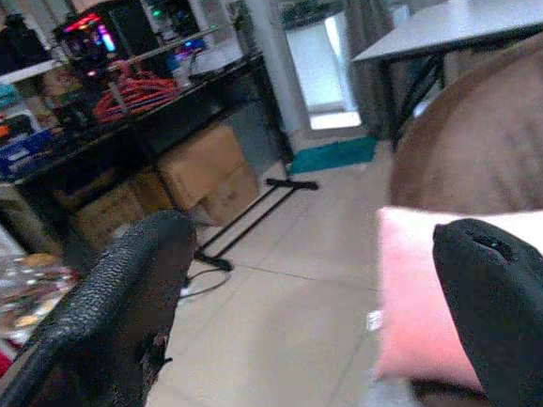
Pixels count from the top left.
Q: Distance to the spot at pixel (x=536, y=104) exceeds distance to the spot at pixel (x=55, y=310) by how much?
A: by 61.2 cm
Q: Quick one: depth of the spot at pixel (x=464, y=236)?
A: About 8.7 cm from the camera.
Q: Depth ordering question: the spot at pixel (x=80, y=354) in front of the spot at pixel (x=514, y=146) relative to the camera? (yes/no)
A: Yes.
Q: The spot at pixel (x=44, y=399) and the spot at pixel (x=497, y=211): how much farther off is the second one?
A: It's 62.4 cm deeper.
Q: In three-dimensional space, how far apart are the spot at pixel (x=44, y=399) and the spot at pixel (x=80, y=354)?
A: I'd say 1.1 cm.
Q: How long would a straight line from the spot at pixel (x=464, y=236) to the spot at pixel (x=514, y=146) be?
A: ~72.9 cm
